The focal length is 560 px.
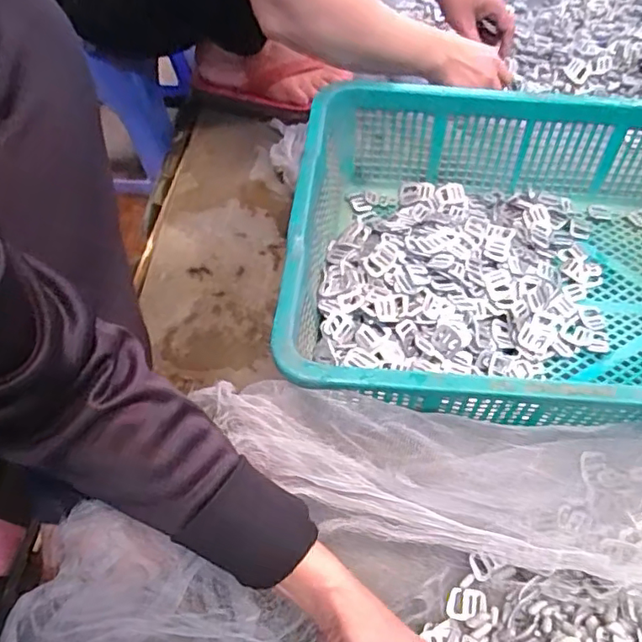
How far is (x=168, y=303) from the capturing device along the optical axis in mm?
653

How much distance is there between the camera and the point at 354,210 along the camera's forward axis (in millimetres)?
713

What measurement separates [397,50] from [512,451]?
46.5cm

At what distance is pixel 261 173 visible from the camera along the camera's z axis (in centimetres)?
76.4

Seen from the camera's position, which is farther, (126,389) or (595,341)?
(595,341)

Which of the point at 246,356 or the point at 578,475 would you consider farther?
the point at 246,356

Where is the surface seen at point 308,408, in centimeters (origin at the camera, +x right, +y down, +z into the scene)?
(-0.9, 7.2, 44.6)

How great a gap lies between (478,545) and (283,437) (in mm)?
167

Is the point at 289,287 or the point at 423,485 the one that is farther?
the point at 289,287

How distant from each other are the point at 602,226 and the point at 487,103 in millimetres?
207

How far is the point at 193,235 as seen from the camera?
70.0 centimetres

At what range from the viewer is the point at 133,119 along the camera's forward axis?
0.806 meters

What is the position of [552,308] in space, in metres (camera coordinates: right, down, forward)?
(0.252, -0.011, 0.606)

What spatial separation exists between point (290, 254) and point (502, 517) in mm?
282

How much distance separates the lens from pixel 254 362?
59.2cm

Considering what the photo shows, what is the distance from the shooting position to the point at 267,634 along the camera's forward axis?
395 mm

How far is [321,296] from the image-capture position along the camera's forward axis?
1.887 feet

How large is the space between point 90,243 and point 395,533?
297 millimetres

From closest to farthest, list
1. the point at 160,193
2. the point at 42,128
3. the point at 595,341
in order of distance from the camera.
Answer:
the point at 42,128 → the point at 595,341 → the point at 160,193

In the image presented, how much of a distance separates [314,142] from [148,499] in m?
0.385

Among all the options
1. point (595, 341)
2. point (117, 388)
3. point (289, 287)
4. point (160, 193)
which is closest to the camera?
point (117, 388)

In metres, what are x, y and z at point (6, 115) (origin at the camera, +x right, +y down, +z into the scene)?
(-0.178, -0.112, 0.359)

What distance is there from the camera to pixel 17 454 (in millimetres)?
332
